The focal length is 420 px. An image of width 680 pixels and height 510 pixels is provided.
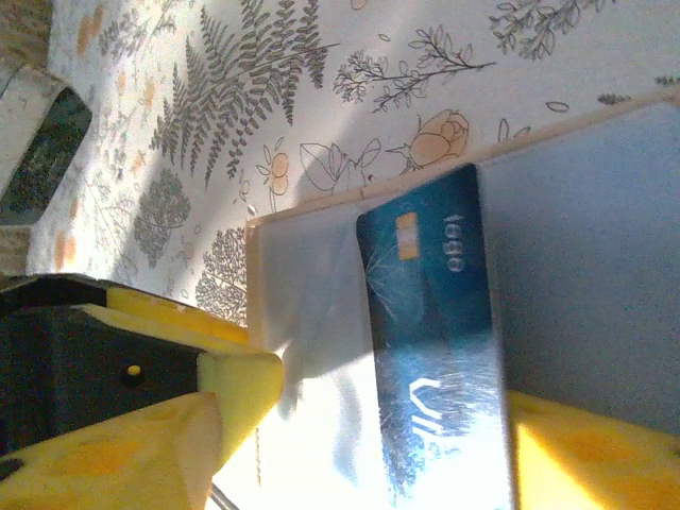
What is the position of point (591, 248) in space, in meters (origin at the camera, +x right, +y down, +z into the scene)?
(0.054, -0.001, 0.090)

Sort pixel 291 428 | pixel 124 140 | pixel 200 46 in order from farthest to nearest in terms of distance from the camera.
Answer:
pixel 124 140, pixel 200 46, pixel 291 428

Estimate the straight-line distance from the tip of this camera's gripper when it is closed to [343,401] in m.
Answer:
0.038

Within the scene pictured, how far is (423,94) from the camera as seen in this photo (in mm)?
123

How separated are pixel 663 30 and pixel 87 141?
398 mm

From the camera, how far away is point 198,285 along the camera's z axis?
21.0cm

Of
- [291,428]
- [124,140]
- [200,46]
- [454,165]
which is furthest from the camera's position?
[124,140]

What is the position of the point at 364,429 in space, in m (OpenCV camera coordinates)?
(0.006, 0.052, 0.122)

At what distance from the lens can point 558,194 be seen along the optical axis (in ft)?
0.315

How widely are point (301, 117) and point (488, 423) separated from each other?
12.7 centimetres

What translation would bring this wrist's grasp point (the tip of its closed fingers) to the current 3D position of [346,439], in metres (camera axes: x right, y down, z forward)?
(0.000, 0.022, 0.035)

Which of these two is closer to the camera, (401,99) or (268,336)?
(401,99)

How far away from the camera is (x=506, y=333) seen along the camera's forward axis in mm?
102

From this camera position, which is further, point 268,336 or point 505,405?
point 268,336

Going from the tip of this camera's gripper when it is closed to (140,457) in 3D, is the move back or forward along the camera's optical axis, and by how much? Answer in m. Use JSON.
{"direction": "back", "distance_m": 0.027}

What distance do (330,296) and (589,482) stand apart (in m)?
0.090

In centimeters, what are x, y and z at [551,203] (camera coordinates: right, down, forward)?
(4.9, -1.2, 9.7)

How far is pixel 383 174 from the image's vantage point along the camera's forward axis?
0.433 ft

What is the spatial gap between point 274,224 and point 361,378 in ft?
0.236

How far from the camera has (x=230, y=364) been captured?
11.6cm

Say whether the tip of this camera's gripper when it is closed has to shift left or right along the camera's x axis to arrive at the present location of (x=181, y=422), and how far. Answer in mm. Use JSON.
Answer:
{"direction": "left", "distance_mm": 31}

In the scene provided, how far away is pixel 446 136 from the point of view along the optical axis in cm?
11.7

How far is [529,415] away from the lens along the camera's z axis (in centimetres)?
7.6

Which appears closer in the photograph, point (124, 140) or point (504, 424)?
point (504, 424)

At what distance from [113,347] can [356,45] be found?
12.1 cm

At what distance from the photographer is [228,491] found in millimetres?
182

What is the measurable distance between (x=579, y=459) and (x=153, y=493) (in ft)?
0.217
